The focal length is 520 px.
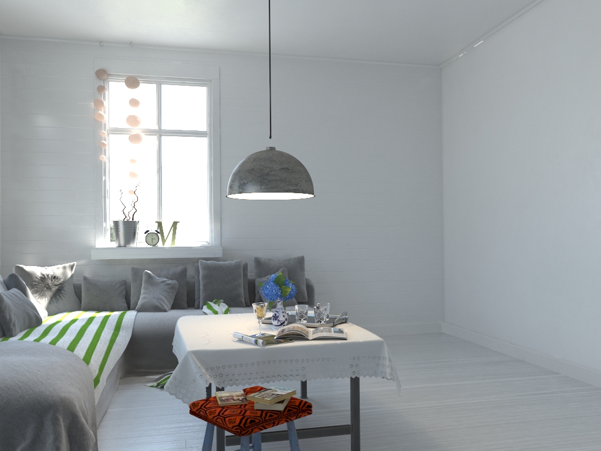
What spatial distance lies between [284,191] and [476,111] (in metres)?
4.05

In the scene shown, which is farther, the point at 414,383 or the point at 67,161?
the point at 67,161

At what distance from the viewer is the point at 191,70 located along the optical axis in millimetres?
6473

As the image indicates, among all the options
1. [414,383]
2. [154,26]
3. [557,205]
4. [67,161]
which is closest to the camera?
[414,383]

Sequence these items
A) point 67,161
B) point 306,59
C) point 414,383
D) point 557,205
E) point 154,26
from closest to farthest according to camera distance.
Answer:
1. point 414,383
2. point 557,205
3. point 154,26
4. point 67,161
5. point 306,59

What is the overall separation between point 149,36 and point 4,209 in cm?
261

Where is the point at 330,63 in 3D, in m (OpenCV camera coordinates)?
(0.39, -2.27, 6.89)

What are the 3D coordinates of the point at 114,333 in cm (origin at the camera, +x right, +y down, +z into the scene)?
(-173, 92, 485)

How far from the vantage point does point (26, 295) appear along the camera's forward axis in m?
4.68

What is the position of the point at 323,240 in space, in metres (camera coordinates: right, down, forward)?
(0.30, 0.07, 6.84)

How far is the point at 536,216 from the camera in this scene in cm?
530

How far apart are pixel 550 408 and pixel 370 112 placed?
14.3 feet

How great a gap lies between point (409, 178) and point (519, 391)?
11.4ft

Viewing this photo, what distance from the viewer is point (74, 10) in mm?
5377

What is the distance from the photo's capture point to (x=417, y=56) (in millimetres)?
6805

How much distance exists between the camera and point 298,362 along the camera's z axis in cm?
284

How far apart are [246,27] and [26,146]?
2.89m

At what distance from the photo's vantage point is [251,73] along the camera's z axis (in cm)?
665

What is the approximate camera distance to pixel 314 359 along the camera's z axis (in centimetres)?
288

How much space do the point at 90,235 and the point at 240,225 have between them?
179 cm

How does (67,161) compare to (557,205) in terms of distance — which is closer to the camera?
(557,205)

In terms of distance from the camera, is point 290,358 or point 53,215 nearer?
point 290,358

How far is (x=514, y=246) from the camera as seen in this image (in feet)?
18.6
